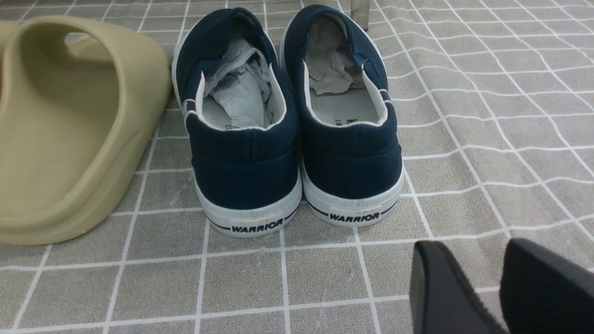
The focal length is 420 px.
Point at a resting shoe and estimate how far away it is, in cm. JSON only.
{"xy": [232, 86], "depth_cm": 30.2}
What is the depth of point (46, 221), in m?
0.257
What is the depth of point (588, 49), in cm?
46.1
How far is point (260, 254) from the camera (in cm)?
26.8
